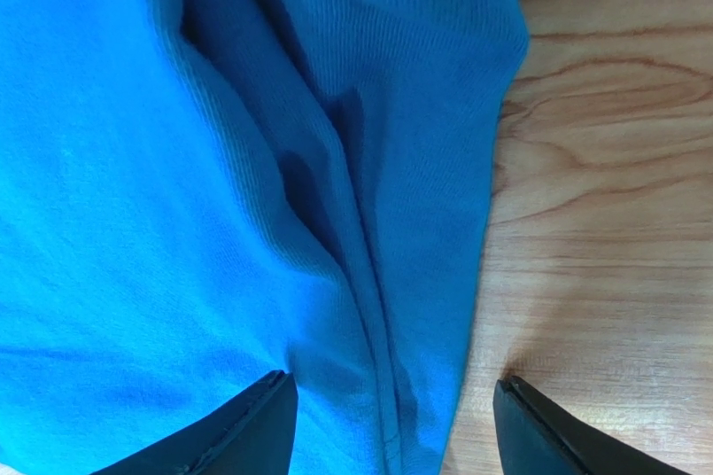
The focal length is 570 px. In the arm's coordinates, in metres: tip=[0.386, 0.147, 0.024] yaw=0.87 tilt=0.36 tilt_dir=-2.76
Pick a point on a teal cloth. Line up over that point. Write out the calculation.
Teal cloth: pixel (103, 199)
Spot straight below the gripper: (393, 383)
Gap right in the image ≈ -0.066 m
Gap up in the image ≈ 0.047 m
Image right, in the arm's axes = (cos(yaw), sin(yaw)) = (cos(0.87), sin(0.87)) = (0.645, 0.764)
Image up, in the arm's axes = (-sin(yaw), cos(yaw)) = (-0.764, 0.645)
Move = gap right × image right + gap up × image up = -0.066 × (0.645, 0.764) + 0.047 × (-0.764, 0.645) = (-0.078, -0.020) m
Target = tip + move = (0.386, 0.147) + (-0.078, -0.020) = (0.308, 0.127) m
Length of the move = √((-0.078)² + (-0.020)²) = 0.081 m
Lined up to begin with (within 0.02 m)? 0.081 ≥ 0.02, so no
